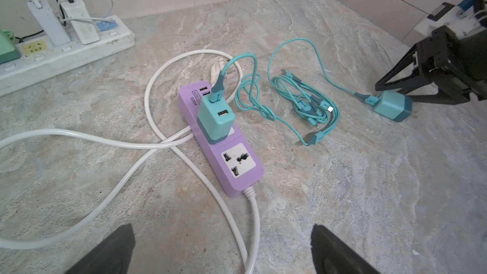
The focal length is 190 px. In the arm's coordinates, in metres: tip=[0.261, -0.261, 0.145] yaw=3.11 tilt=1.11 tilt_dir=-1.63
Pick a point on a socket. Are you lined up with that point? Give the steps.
Socket: pixel (233, 158)
Spot straight below the gripper: (212, 258)
Error right in the picture ~ 0.023 m
Error up in the picture ~ 0.094 m
Picture right, in the arm's axes = (cos(yaw), sin(yaw)) = (cos(3.11), sin(3.11)) = (-1.000, 0.032)
Picture up, in the arm's axes = (-sin(yaw), cos(yaw)) = (-0.032, -1.000)
Move = error right * picture right + error up * picture up = 0.023 * (-1.000, 0.032) + 0.094 * (-0.032, -1.000) = (-0.026, -0.093) m
Goal = tip + move = (0.261, -0.261) + (-0.026, -0.093) = (0.235, -0.354) m
Length of the move = sqrt((-0.026)**2 + (-0.093)**2) = 0.097 m
Lined up (within 0.02 m)? 0.097 >= 0.02, so no
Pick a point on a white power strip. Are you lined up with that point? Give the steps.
White power strip: pixel (4, 79)
Spot straight below the gripper: (212, 258)
Error right in the picture ~ -0.330 m
Error up in the picture ~ 0.219 m
Picture right, in the arm's axes = (cos(yaw), sin(yaw)) = (cos(3.11), sin(3.11)) = (-1.000, 0.032)
Picture up, in the arm's axes = (-sin(yaw), cos(yaw)) = (-0.032, -1.000)
Move = error right * picture right + error up * picture up = -0.330 * (-1.000, 0.032) + 0.219 * (-0.032, -1.000) = (0.323, -0.230) m
Goal = tip + move = (0.261, -0.261) + (0.323, -0.230) = (0.584, -0.491) m
Length of the move = sqrt(0.323**2 + (-0.230)**2) = 0.397 m
Lined up (within 0.02 m)? 0.397 >= 0.02, so no
